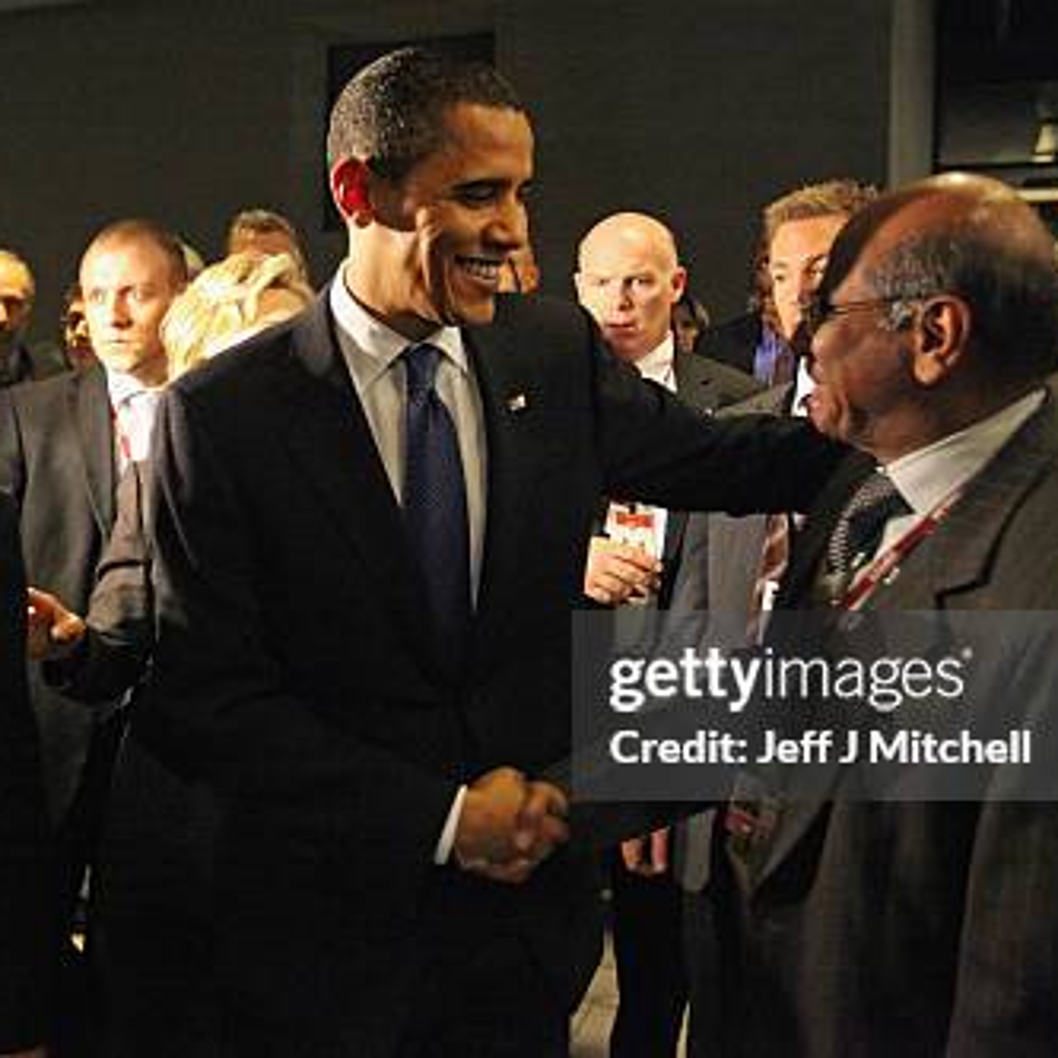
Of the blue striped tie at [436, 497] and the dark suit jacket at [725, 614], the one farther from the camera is the dark suit jacket.
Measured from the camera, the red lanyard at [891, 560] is 5ft away.
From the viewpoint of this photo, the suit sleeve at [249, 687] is 5ft away.
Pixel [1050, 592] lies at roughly 5ft from the camera.
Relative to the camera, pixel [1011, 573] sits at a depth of 5ft.
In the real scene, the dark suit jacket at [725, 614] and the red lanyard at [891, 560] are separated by 2ft, point to point.
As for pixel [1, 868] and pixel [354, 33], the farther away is pixel [354, 33].
